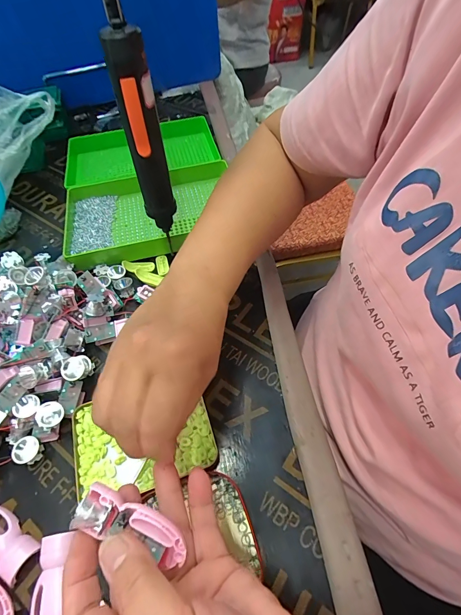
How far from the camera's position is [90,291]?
0.38 metres

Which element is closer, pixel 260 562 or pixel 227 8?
pixel 260 562

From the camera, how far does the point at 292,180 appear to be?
34.5cm

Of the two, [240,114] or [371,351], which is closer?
[371,351]

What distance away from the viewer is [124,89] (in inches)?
10.02

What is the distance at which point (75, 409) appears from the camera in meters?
0.32

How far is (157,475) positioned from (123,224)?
1.177ft

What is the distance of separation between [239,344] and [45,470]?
22.4cm

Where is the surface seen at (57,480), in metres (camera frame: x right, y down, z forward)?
(-0.161, 0.160, 0.306)

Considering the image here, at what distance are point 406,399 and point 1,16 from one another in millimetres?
636

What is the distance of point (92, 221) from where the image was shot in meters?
0.47

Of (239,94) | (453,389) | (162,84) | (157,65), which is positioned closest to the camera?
(453,389)

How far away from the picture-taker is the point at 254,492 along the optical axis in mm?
296

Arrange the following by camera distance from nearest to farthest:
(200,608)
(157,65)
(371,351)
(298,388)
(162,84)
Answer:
(200,608) < (371,351) < (298,388) < (157,65) < (162,84)

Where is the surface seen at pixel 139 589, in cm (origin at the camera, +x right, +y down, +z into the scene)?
(-4.3, 13.4, 15.9)

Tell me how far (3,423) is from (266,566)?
263mm

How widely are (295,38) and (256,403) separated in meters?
2.81

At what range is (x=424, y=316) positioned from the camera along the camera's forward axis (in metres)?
0.21

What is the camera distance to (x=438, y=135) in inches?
8.03

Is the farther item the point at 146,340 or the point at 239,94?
the point at 239,94

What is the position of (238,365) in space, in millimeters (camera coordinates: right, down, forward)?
(8, 63, 363)

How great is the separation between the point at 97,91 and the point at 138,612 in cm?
80.7

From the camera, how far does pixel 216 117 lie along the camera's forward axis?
0.64 metres
